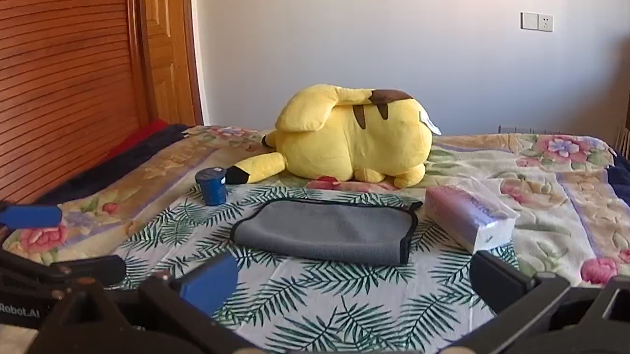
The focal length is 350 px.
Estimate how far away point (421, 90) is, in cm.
176.3
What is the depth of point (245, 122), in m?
2.085
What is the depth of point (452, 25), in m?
1.595
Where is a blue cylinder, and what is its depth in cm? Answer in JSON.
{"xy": [209, 180], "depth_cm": 67.5}
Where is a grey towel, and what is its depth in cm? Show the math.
Position in the image: (305, 229)
Edge pixels: (232, 228), (411, 234)
Size in pixels = √((411 - 232)² + (234 - 228)²) = 179 px
Real size ≈ 29.9 cm
Distance from the camera = focal length × real size / size in pixels = 350 × 29.9 / 179 = 58.5 cm
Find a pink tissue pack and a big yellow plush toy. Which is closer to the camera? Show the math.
Pink tissue pack: at (466, 210), depth ≈ 54.7 cm
Big yellow plush toy: at (365, 135), depth ≈ 81.9 cm
Comparison: 54.7 < 81.9
Closer to the camera: pink tissue pack
